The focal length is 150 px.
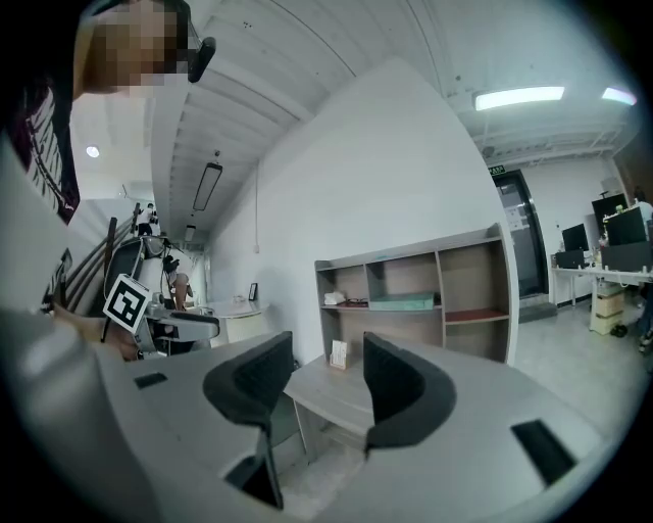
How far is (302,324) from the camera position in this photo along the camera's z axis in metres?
1.130

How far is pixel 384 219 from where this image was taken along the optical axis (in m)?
0.761

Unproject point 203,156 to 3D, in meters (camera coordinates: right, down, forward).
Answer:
(-1.560, -1.299, 1.423)

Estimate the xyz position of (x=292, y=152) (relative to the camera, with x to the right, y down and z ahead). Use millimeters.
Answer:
(-334, -1034, 1302)

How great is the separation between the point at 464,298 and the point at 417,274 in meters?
0.236

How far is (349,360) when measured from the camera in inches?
31.44

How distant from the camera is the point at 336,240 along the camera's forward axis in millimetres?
953

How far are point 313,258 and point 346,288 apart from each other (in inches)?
12.70

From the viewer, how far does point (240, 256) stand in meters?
1.961

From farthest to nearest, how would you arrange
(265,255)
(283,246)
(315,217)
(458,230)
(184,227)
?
(184,227)
(265,255)
(283,246)
(315,217)
(458,230)

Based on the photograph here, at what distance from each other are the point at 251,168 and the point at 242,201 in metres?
0.507

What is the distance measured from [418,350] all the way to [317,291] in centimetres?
81.4

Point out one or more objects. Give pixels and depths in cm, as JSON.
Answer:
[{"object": "teal book", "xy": [401, 301], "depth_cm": 53.7}]

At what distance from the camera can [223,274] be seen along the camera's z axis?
2518mm

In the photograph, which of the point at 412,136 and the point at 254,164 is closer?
the point at 412,136

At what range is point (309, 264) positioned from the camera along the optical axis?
3.597 feet

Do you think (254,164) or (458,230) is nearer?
(458,230)

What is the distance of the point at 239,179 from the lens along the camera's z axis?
203.8cm
